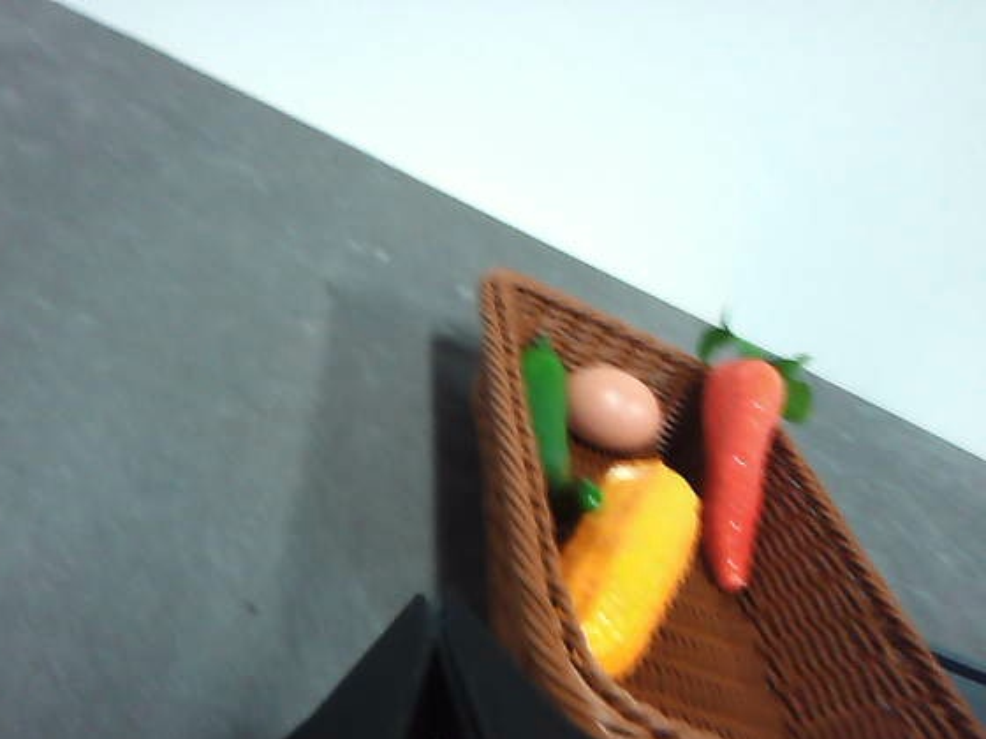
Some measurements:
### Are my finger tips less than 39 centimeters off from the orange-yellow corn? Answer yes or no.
yes

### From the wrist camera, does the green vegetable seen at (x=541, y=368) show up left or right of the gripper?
right

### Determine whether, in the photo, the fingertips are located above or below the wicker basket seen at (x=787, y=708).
above

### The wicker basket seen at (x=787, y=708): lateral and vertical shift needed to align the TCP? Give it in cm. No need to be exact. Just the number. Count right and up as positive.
15, -17

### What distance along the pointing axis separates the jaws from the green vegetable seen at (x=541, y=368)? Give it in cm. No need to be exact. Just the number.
29

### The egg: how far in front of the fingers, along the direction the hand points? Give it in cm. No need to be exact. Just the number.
31

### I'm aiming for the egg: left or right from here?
right

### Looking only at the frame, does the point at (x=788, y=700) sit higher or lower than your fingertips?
lower

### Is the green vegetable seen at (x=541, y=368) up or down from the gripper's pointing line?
down

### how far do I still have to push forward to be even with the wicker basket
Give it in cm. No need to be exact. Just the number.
18

